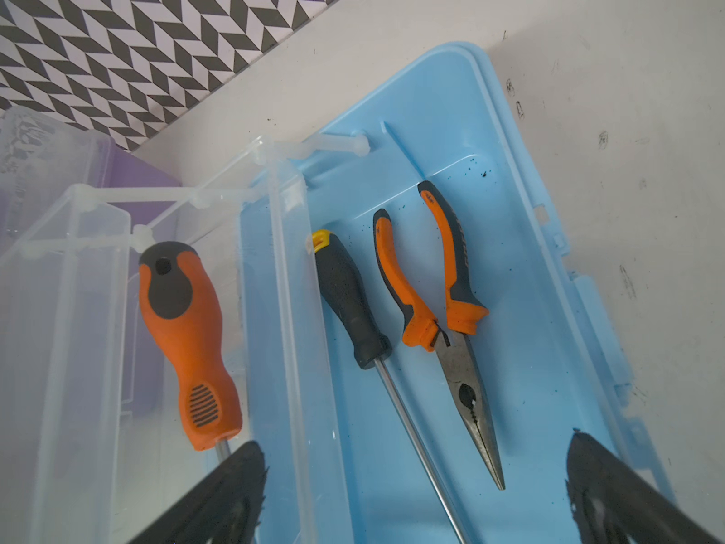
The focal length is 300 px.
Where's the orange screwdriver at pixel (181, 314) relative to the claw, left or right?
left
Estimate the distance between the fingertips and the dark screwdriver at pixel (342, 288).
about 12.0 cm
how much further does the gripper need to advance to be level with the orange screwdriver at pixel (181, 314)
about 5.5 cm
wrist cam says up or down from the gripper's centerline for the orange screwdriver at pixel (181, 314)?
up
